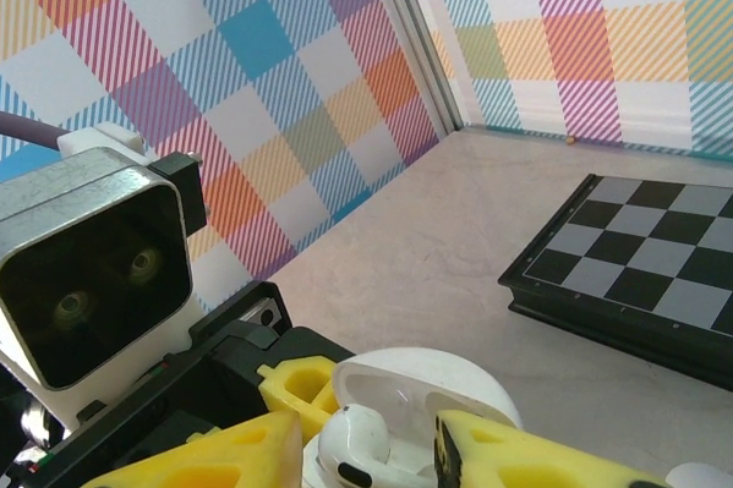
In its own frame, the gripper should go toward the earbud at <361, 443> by 0.1 cm left and 0.7 cm down.
